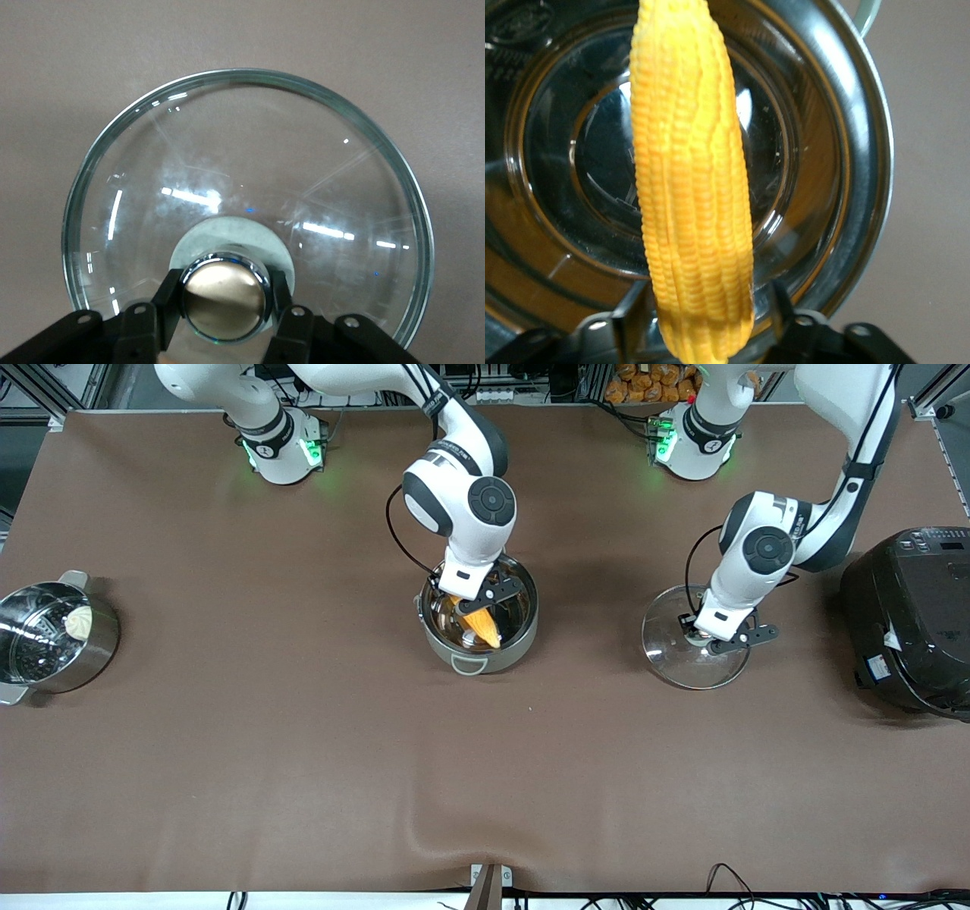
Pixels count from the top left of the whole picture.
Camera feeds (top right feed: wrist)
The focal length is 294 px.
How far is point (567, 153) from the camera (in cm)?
23.0
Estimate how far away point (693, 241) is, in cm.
12.5
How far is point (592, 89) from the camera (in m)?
0.215
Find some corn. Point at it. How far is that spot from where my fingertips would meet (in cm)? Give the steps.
Where the fingertips would meet: at (710, 289), depth ≈ 16.4 cm
Corn: at (691, 182), depth ≈ 11.8 cm
Forward = object depth - fingertip depth = 11.8 - 16.4 = -4.6 cm
Right of the fingertips ≈ -0.4 cm
Down from the fingertips ≈ -6.0 cm
Distance = sqrt(forward^2 + right^2 + down^2) = sqrt((-4.6)^2 + (-0.4)^2 + (-6.0)^2) = 7.6 cm
